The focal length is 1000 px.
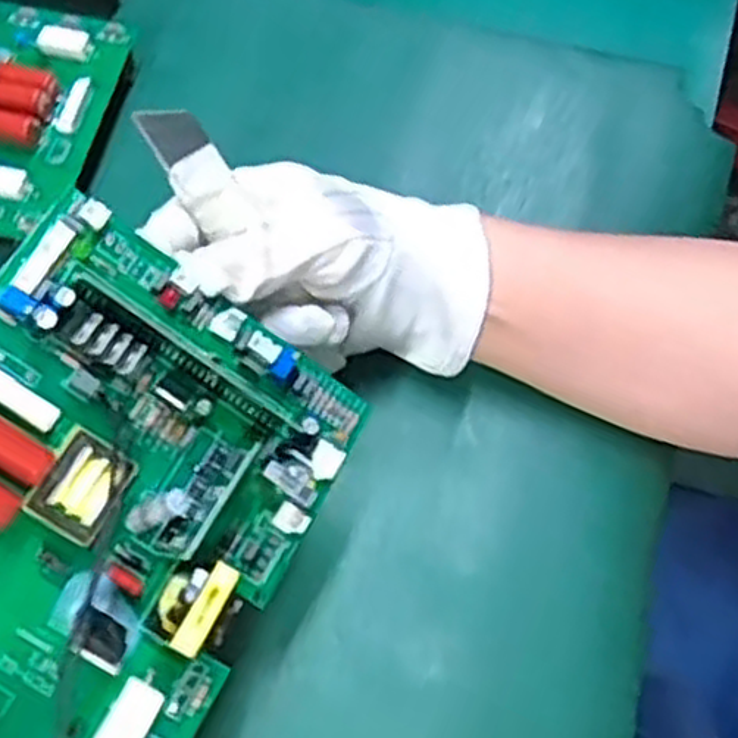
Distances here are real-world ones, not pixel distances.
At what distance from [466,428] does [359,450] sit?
1.82 inches

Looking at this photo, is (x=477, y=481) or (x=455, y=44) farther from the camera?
(x=455, y=44)

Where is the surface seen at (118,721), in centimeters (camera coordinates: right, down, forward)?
(-7.1, 9.8, 29.7)

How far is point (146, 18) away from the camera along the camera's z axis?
19.97 inches

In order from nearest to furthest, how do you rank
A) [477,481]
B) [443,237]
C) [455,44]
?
[443,237]
[477,481]
[455,44]

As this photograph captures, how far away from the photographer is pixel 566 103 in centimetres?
50.3

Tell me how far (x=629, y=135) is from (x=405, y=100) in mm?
116

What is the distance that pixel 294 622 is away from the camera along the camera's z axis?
1.319ft

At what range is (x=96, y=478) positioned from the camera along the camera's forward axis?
0.288m

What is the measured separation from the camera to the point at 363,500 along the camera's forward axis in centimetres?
41.6

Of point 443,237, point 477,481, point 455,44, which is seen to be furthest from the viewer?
point 455,44

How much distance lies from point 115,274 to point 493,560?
194 millimetres

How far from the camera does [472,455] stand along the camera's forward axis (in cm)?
42.5

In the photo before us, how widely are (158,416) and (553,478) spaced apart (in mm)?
182

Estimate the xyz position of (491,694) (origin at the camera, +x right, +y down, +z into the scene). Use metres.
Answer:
(0.045, 0.119, 0.390)

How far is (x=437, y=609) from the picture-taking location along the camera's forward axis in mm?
404

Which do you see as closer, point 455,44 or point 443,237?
point 443,237

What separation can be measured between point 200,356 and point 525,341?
0.142 meters

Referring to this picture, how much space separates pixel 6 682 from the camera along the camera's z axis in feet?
0.949

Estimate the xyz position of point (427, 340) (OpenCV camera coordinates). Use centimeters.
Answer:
(2.3, -1.3, 40.9)

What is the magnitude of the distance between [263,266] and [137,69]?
8.48 inches

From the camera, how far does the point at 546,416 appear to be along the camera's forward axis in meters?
0.429
